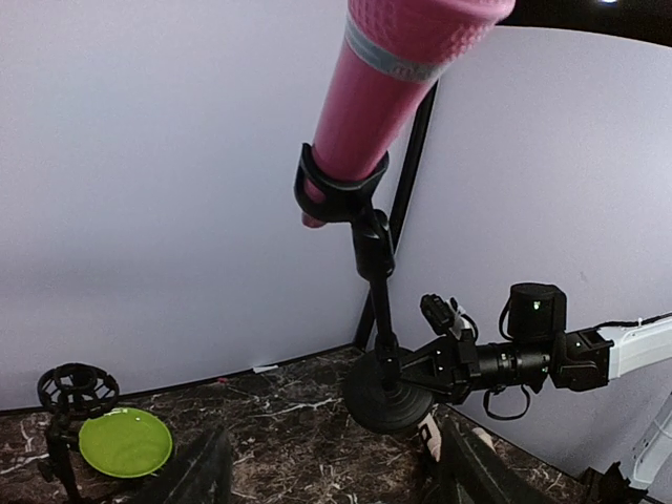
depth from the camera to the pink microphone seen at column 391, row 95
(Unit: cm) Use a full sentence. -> Measured from the camera, the pink microphone seen at column 391, row 95 is 10.2 cm away.
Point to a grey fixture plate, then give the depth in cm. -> This image doesn't seem to have a grey fixture plate in it.
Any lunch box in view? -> No
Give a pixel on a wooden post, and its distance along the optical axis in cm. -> I can't tell, because I don't see any wooden post.
